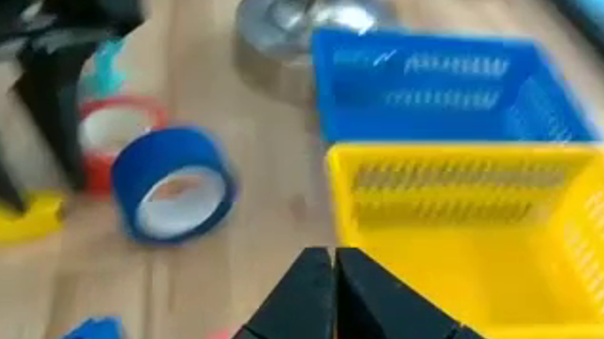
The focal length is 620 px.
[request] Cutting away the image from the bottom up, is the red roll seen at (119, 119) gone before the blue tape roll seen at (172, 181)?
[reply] no
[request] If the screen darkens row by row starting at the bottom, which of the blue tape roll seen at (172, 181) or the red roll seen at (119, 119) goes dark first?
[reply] the blue tape roll
